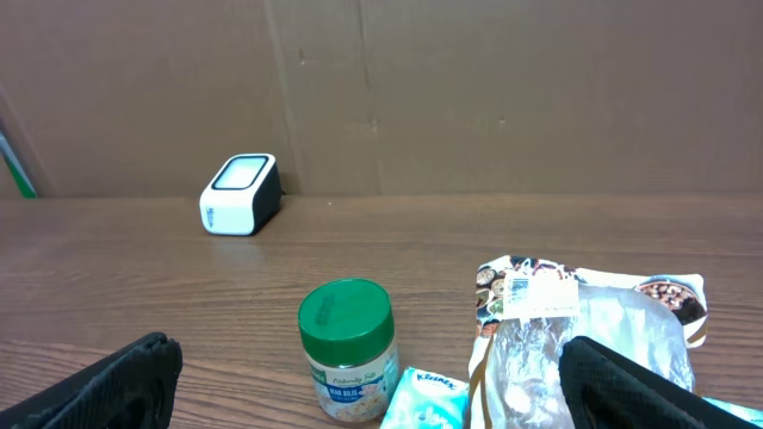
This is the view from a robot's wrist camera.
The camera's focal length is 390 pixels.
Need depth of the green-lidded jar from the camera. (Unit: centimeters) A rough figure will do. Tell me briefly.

Depth: 25 cm.

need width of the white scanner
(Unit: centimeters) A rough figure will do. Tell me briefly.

Roughly 12 cm.

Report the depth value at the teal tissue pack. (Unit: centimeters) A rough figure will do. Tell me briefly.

Close to 26 cm.

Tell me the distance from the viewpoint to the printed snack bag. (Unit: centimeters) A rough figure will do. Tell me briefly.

About 27 cm from the camera.

